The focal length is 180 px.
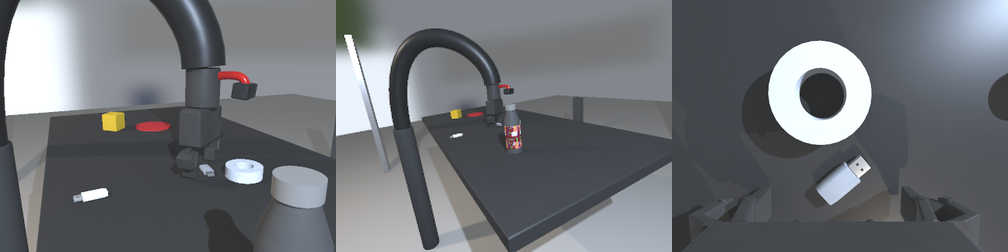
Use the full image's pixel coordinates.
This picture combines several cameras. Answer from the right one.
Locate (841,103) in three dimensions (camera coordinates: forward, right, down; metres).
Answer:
(0.133, 0.001, -0.016)

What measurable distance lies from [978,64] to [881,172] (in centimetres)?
10.7

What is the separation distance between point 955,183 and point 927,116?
0.059m

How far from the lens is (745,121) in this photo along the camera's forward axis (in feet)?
0.429

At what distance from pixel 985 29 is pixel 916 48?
0.173 ft

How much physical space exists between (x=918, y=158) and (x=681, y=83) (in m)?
0.179

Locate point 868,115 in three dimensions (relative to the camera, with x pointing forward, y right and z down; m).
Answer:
(0.135, 0.021, -0.008)

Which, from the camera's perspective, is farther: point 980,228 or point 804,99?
point 980,228

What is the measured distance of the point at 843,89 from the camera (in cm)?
13.2

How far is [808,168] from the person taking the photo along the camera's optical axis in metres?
0.138

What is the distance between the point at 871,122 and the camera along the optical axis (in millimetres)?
136

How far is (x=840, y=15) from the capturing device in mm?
126

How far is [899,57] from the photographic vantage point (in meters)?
0.132

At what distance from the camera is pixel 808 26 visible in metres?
0.126

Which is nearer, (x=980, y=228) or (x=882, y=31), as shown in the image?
(x=882, y=31)

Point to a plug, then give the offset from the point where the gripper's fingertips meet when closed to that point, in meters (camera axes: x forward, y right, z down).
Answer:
[843,180], offset (-0.004, 0.005, -0.016)

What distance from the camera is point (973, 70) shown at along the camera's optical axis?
0.136 meters

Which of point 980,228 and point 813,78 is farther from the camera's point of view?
point 980,228
